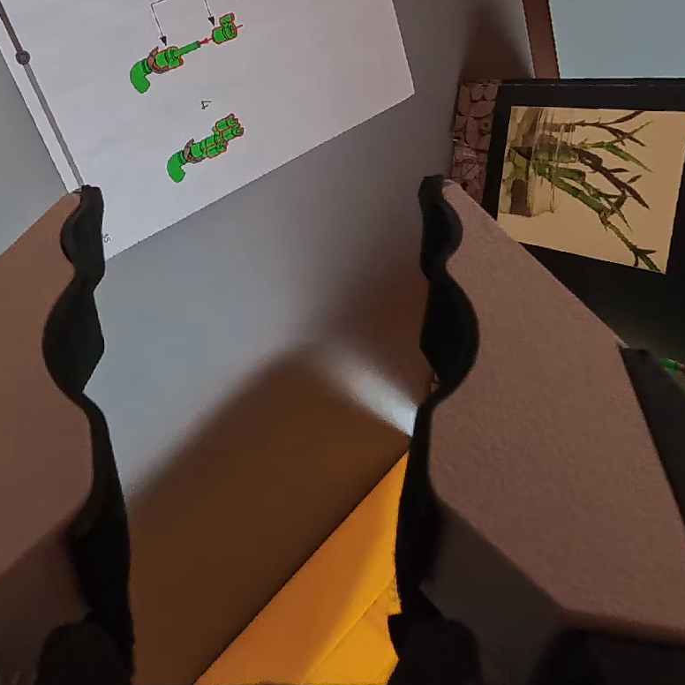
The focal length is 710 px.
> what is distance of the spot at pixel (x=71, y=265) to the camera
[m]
The spot at pixel (x=71, y=265) sits about 0.103 meters away.
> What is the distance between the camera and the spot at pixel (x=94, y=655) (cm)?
About 6.1 centimeters.
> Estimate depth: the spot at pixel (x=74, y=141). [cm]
It's about 25.2 centimeters away.
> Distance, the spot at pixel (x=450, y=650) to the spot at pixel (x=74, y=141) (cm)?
Somewhere around 24.1 centimeters.
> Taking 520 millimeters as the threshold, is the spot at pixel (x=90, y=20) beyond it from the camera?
No.
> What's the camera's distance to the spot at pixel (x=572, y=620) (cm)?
It's roughly 6.8 centimeters from the lens.
